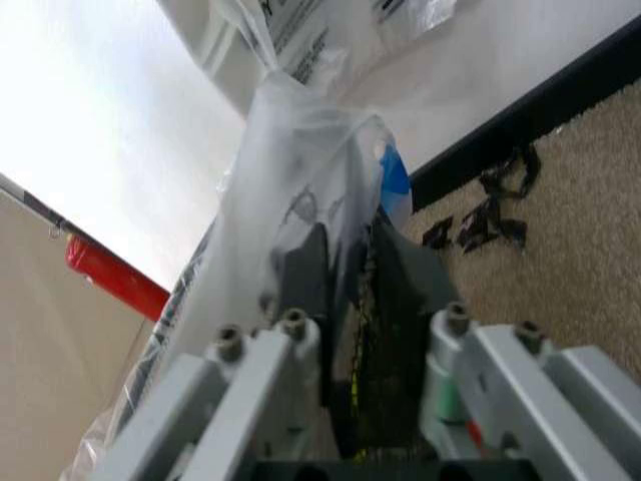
How far into the scene is the spot at 144,125, counting from the camera?
a: 77.1 cm
b: 53.6 cm
b

please estimate depth for the spot at 480,65
a: 24.0 cm
b: 35.5 cm
b

Is the spot at 106,250 nearer to the camera than the spot at 16,262, or the other way round?
a: the spot at 106,250
b: the spot at 16,262
a

What distance separates the spot at 445,35 from the camera?
a: 8.3 cm
b: 16.9 cm
c: 34.6 cm
c

How far away from the viewer does the spot at 197,105 sit?
a: 48.7 cm
b: 78.2 cm
c: 125.8 cm
d: 30.3 cm
a

